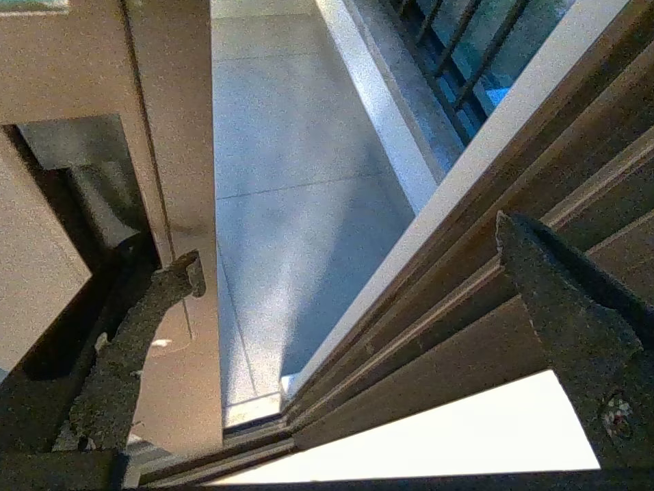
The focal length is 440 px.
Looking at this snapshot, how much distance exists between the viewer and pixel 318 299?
1300 mm

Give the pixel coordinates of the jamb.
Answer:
[591, 189]

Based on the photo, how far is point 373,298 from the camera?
473 millimetres

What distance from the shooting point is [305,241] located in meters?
1.368

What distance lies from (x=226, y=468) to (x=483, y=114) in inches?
44.00

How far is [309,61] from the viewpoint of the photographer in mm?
1687

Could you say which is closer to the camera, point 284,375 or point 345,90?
point 284,375

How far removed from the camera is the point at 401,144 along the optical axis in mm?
1420

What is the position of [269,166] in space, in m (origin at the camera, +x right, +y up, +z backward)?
(-0.194, 0.263, -1.448)

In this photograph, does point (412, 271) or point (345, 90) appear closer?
point (412, 271)

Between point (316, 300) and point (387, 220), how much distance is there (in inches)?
14.94

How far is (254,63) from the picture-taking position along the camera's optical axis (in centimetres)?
162.2

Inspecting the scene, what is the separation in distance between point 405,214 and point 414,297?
114.3 cm

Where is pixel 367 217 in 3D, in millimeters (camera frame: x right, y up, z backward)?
(128, 92, -1458)

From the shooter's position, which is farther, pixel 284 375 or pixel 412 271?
pixel 284 375

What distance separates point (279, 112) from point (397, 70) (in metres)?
0.438

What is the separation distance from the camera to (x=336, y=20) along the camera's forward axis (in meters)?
1.629

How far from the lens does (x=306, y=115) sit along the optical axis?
1575mm
